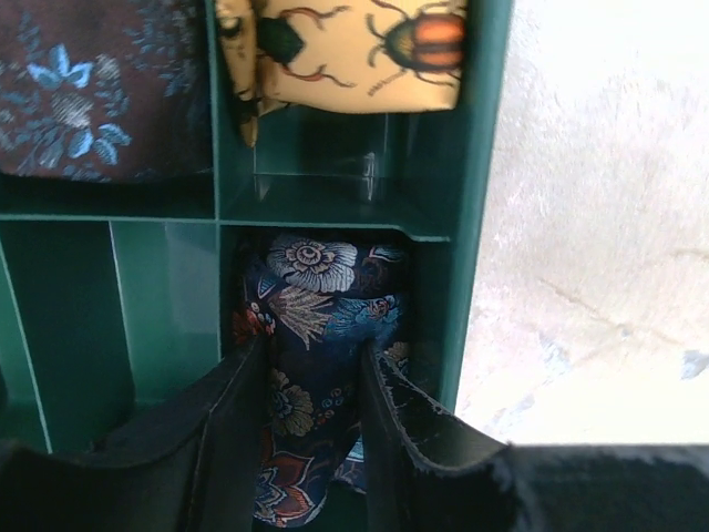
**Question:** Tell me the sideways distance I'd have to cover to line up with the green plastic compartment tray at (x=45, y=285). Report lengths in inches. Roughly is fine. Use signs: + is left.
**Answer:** 3

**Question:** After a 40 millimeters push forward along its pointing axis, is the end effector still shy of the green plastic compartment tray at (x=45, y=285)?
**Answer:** No

